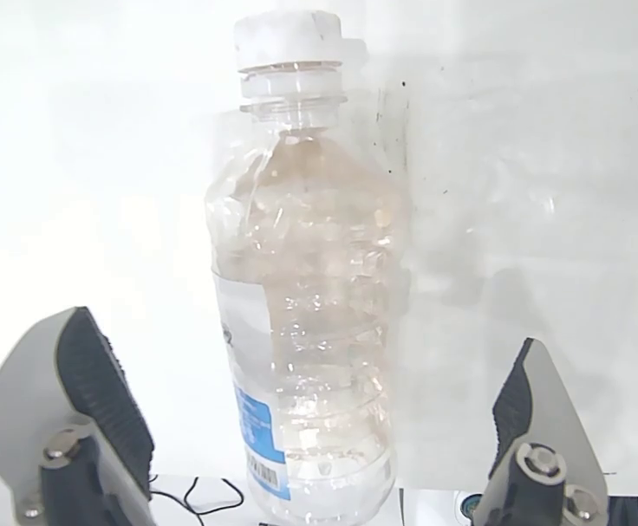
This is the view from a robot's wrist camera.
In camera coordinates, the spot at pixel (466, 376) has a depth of 19 cm.
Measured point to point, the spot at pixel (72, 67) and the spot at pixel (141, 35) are 3 cm apart.
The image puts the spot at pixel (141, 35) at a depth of 15 cm.
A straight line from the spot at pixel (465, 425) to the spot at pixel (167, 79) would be 21 cm long.
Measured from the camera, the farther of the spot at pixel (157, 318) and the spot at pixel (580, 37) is the spot at pixel (157, 318).
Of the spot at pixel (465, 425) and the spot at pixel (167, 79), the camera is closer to the spot at pixel (167, 79).
